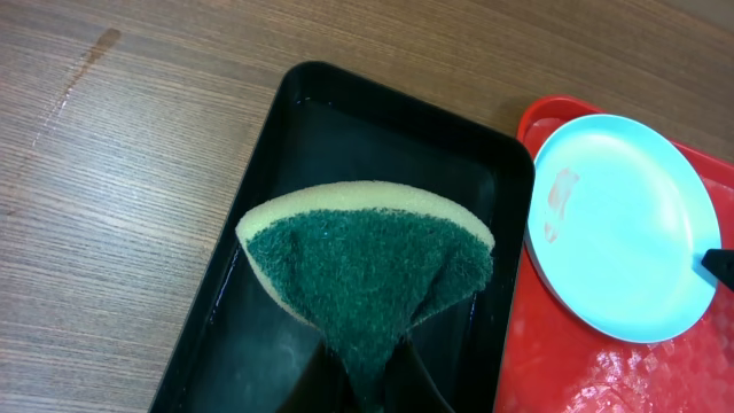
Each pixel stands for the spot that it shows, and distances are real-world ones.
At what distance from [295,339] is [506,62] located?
11.44 inches

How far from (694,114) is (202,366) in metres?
0.494

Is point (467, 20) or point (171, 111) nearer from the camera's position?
point (171, 111)

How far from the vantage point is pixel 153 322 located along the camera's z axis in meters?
0.228

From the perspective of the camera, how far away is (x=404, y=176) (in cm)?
28.3

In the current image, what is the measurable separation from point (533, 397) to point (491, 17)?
322 mm

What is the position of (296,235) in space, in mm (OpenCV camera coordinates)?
(-14, 6, 74)

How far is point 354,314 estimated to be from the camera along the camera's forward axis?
0.241 feet

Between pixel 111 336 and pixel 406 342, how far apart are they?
0.728 ft

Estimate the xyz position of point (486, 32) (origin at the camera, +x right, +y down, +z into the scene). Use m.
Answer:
(0.108, -0.159, 0.336)

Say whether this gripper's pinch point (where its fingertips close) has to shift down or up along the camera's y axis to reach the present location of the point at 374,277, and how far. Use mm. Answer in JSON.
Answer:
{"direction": "up", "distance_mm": 20}

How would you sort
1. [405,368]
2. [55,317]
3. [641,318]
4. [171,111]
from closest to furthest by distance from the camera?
[405,368] < [55,317] < [171,111] < [641,318]

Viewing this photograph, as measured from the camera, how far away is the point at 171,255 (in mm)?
239

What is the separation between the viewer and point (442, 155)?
0.293m

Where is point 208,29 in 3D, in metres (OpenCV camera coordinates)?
(-0.120, -0.134, 0.278)

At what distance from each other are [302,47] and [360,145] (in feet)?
0.303

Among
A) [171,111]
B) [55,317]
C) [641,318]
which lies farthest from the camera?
[641,318]

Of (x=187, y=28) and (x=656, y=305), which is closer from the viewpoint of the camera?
(x=187, y=28)

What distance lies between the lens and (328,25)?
30.2cm

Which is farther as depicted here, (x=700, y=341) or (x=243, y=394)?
(x=700, y=341)

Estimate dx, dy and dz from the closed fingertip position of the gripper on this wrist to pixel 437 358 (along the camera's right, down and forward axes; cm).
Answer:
(5.0, 7.2, 16.4)

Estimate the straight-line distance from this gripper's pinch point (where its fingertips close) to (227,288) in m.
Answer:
0.169

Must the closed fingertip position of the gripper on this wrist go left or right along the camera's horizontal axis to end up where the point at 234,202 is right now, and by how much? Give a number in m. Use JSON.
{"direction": "left", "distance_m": 0.075}

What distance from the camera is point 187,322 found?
0.195 meters

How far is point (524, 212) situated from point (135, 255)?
0.259 metres

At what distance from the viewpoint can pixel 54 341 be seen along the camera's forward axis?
0.705ft

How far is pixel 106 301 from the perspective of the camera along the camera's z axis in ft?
0.738
